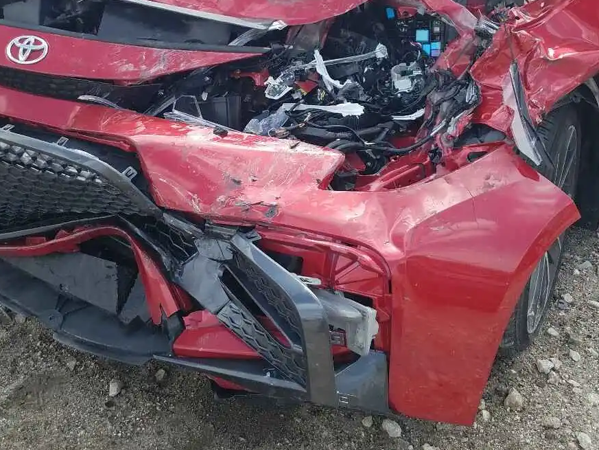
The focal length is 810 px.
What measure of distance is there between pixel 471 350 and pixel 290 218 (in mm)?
556

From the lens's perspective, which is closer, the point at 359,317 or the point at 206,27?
the point at 359,317

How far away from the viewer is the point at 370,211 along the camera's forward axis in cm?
193

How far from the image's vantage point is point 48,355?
2.63 m

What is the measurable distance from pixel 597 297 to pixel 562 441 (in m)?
0.74

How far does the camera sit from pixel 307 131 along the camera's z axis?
2.26 metres

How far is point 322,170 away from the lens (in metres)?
1.98

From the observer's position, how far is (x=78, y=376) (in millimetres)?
2556

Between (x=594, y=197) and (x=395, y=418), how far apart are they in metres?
1.11

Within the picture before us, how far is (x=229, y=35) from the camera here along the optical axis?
2.35 m

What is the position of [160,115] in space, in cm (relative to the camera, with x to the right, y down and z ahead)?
(-39, -31, 225)

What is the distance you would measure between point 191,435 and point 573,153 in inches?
60.0

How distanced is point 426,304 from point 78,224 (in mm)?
913

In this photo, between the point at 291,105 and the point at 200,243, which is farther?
the point at 291,105

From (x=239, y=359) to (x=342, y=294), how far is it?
12.7 inches

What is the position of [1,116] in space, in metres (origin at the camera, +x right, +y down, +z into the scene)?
(-0.82, -0.30, 2.21)

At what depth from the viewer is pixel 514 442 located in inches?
94.7

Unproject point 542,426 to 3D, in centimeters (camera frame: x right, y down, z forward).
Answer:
(72, 59, 246)

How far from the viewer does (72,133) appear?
2.13 m

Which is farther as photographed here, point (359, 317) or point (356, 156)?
point (356, 156)

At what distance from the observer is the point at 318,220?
1.87 m
